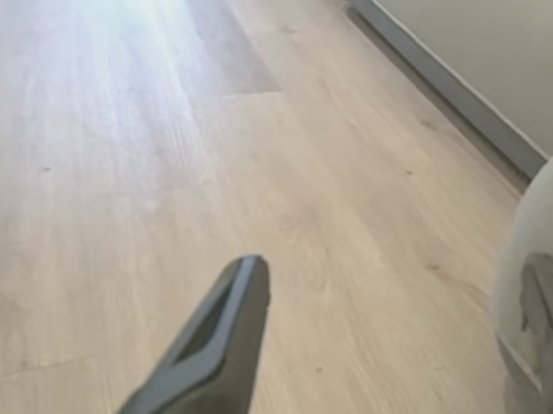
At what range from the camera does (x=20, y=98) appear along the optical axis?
4.098 ft

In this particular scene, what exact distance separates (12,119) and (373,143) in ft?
2.018

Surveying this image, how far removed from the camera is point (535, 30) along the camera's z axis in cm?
87.0

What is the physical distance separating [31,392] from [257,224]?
358 millimetres

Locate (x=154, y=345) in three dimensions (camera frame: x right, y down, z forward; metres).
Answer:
(-0.134, 0.156, 0.764)

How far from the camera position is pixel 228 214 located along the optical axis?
965mm

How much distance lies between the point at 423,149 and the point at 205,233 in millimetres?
428

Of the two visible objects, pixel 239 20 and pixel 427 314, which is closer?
pixel 427 314

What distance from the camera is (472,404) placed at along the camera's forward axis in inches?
26.57

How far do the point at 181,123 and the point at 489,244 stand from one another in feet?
1.925

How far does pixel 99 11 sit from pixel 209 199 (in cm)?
83.3

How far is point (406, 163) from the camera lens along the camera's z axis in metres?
1.072

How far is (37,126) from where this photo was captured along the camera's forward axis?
3.817 ft

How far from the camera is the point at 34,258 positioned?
0.889 metres

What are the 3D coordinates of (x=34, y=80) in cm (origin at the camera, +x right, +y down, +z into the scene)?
(-44.9, -24.3, 131.2)

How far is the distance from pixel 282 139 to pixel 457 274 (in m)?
0.430

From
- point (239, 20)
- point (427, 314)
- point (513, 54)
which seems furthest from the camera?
point (239, 20)

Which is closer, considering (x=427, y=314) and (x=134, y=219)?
(x=427, y=314)

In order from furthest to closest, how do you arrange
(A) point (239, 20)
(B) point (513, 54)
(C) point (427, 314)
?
(A) point (239, 20), (B) point (513, 54), (C) point (427, 314)

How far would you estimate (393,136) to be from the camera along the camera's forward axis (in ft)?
3.785

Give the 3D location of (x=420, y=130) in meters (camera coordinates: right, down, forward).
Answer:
(0.268, -0.146, 1.172)

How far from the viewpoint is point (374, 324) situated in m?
0.777
